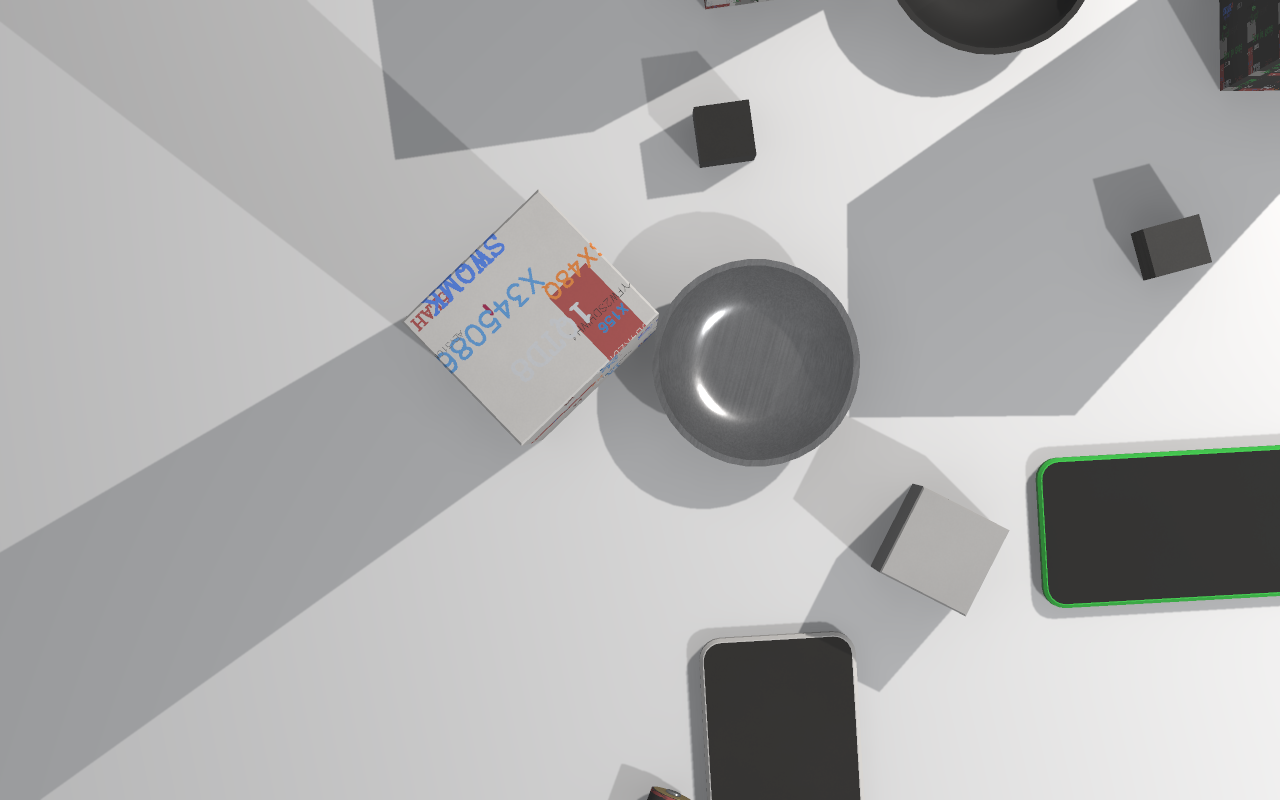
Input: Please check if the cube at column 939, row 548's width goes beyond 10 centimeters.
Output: no
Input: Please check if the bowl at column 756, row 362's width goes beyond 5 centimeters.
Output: yes
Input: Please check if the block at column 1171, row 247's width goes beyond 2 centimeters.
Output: yes
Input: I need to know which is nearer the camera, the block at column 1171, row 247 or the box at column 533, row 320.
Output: the box
